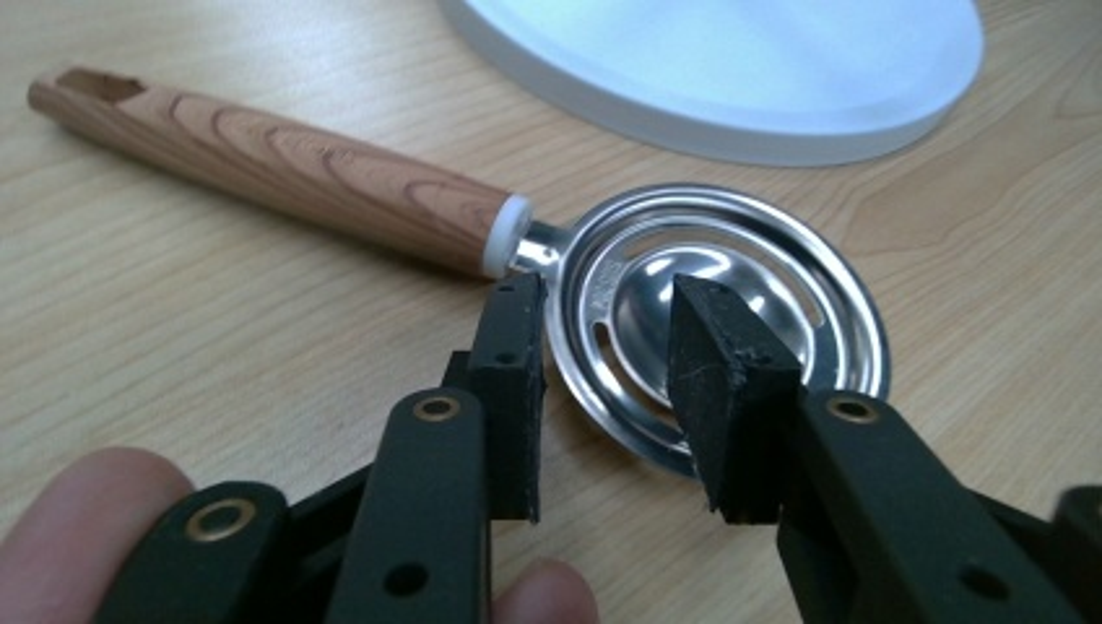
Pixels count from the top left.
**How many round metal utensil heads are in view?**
Just one

**Looking at the picture, what's the actual width of the wooden handle at 274,162?**
Approximately 1.9 centimeters

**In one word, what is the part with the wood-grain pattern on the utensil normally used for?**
Gripping

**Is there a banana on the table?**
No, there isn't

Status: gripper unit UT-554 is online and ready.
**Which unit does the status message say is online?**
UT-554

